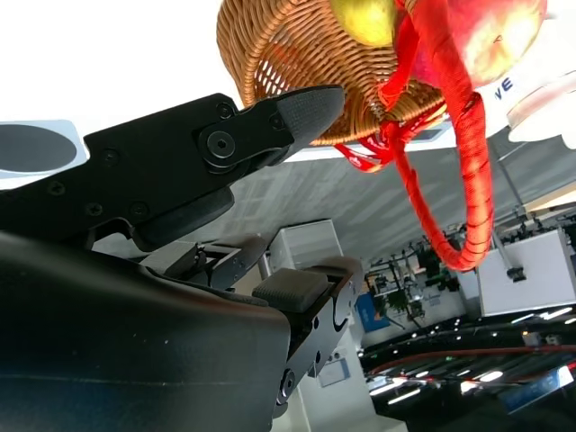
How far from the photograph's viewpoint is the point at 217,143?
84mm

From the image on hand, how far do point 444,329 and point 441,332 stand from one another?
0.184ft

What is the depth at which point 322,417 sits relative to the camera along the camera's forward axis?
311.4cm

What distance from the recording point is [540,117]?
0.346 meters

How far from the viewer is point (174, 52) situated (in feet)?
0.919

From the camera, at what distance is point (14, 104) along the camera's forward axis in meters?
0.279

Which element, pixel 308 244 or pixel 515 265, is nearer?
pixel 515 265

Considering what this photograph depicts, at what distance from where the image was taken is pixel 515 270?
1495 millimetres

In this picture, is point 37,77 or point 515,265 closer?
point 37,77

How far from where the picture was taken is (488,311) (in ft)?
5.132

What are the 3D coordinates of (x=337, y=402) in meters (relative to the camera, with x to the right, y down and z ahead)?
(0.431, 1.677, 3.209)

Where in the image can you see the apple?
(495, 37)

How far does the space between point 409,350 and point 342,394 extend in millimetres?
2217

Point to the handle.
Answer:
[474, 165]

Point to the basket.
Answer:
(297, 54)

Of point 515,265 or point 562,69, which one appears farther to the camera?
point 515,265

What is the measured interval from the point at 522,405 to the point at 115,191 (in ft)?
16.181

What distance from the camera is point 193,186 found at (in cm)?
8.3

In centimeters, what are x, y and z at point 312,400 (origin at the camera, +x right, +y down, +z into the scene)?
(19.7, 162.2, 313.6)
